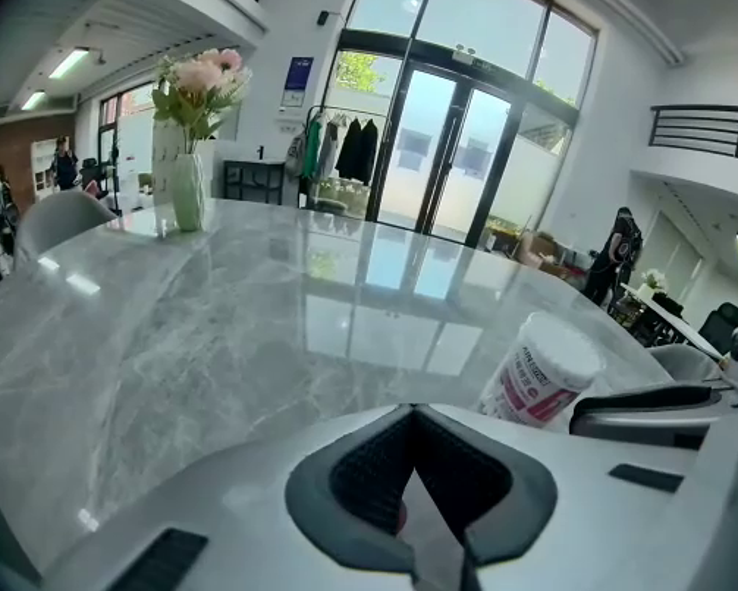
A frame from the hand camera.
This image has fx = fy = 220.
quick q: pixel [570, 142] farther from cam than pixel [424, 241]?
Yes
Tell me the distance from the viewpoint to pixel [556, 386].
Approx. 0.09 metres
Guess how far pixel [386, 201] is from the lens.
Approx. 2.98 metres
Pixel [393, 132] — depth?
Approx. 2.49 metres
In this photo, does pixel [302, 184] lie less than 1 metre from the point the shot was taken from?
No
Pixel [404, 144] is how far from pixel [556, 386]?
Approx. 3.24 metres
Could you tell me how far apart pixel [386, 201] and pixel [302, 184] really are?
Approx. 1.14 metres
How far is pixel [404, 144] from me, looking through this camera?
Approx. 2.58 metres
